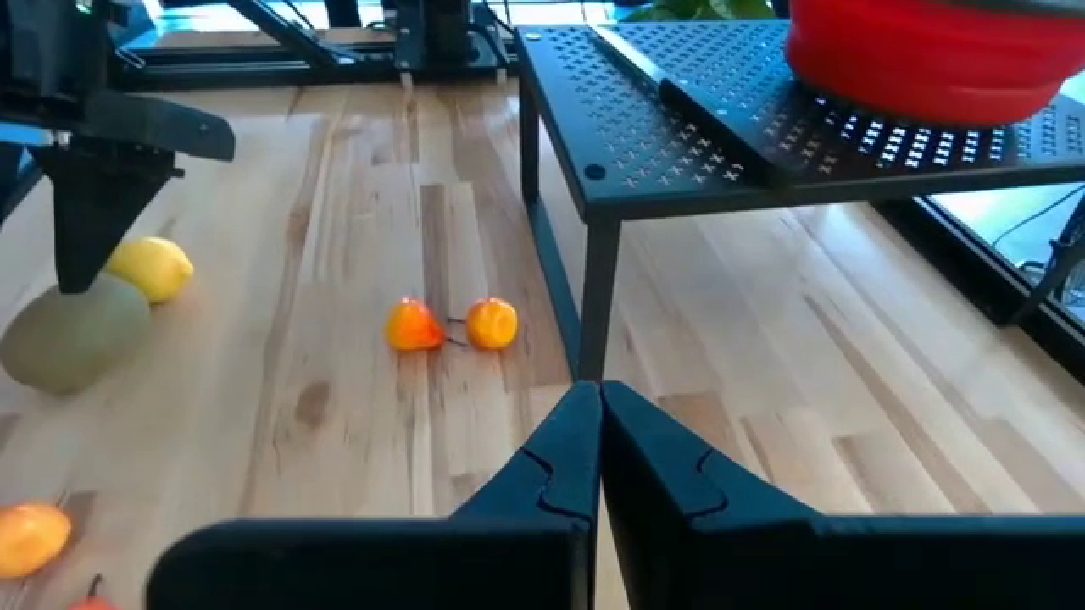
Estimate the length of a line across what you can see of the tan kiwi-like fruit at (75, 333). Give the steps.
Actual span: about 5.1 cm
Opposite edges: (42, 294), (106, 370)
Span in the image = sqrt((106 - 42)^2 + (370 - 294)^2) = 99 px
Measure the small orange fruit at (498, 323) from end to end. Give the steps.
Actual span: about 3.1 cm
Opposite edges: (467, 323), (517, 323)
Span in the image = 517 - 467 = 50 px
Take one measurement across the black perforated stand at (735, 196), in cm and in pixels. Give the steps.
Actual span: about 31.5 cm
Opposite edges: (526, 204), (1009, 187)
Span in the image = sqrt((1009 - 526)^2 + (204 - 187)^2) = 483 px
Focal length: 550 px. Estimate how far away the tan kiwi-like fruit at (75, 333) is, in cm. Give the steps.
Depth = focal length * actual span / span in the image = 550 * 5.1 / 99 = 28.3 cm
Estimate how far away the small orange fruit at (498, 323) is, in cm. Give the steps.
Depth = focal length * actual span / span in the image = 550 * 3.1 / 50 = 34.1 cm
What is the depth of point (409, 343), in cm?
33.5
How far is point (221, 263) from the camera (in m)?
0.396
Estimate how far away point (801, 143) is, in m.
0.273
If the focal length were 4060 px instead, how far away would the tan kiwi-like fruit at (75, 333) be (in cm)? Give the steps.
Depth = focal length * actual span / span in the image = 4060 * 5.1 / 99 = 209.2 cm
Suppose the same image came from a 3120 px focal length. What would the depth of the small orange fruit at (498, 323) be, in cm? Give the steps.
Depth = focal length * actual span / span in the image = 3120 * 3.1 / 50 = 193.4 cm
